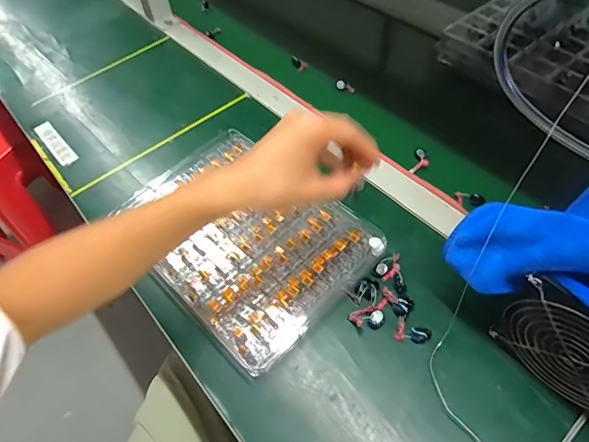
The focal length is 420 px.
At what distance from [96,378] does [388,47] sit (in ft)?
4.335

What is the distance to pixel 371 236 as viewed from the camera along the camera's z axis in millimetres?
445

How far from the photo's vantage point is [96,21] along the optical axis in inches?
33.71

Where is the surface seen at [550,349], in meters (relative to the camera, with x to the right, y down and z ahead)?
(0.210, 0.106, 0.342)

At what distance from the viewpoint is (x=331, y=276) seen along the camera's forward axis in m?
0.433

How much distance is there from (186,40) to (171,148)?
0.272 metres

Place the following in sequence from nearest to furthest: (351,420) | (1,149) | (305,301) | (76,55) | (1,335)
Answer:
(1,335) < (351,420) < (305,301) < (76,55) < (1,149)

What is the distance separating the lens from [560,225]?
0.295m

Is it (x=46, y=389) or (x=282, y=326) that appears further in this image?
(x=46, y=389)

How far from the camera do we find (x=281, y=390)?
1.269 ft

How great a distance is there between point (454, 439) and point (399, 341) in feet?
0.303

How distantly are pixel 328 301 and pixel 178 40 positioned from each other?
0.597 meters

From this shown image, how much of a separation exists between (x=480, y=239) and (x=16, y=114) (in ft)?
2.400

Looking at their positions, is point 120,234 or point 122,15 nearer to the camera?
point 120,234

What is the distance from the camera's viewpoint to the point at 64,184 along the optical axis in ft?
1.923

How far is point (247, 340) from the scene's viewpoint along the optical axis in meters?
0.400

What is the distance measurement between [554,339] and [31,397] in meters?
1.241

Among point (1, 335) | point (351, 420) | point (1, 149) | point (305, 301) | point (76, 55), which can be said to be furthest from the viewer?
point (1, 149)

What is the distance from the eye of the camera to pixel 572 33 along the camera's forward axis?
0.648m

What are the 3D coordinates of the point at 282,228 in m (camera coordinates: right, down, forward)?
(-0.013, 0.009, 0.465)

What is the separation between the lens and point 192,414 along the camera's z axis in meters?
0.593

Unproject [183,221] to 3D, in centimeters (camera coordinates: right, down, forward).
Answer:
(-9.2, 0.0, 34.4)

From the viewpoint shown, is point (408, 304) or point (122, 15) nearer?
point (408, 304)
